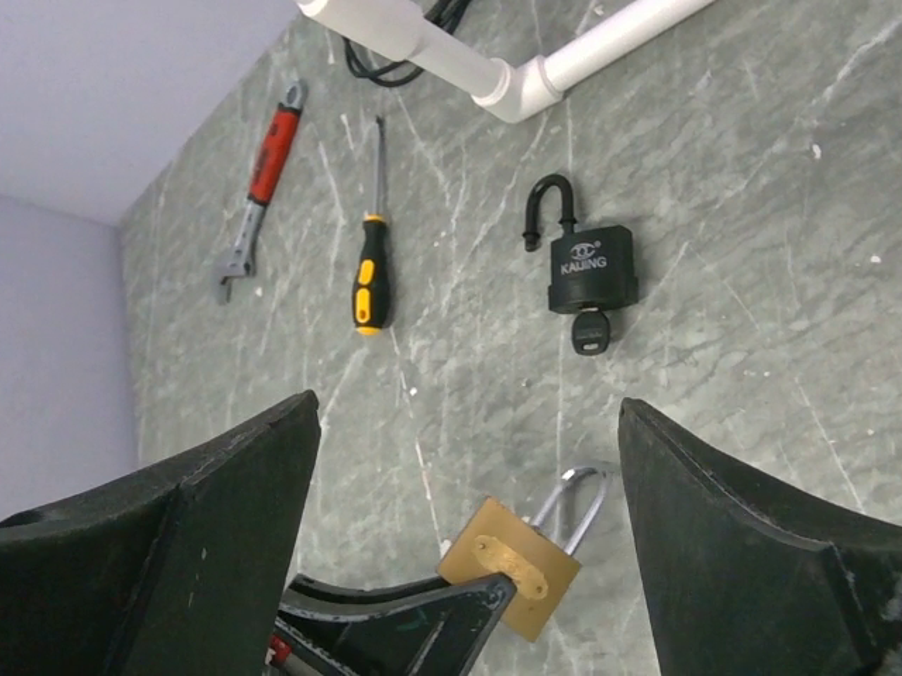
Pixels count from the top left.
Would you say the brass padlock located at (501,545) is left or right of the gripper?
Hmm, right.
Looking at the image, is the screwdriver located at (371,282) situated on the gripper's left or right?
Left.
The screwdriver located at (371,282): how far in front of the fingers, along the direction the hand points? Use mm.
Still 281 millimetres.
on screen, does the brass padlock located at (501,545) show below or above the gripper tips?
The brass padlock located at (501,545) appears below the gripper tips in the photo.
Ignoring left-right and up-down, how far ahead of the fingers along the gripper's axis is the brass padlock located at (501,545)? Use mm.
45 millimetres forward.
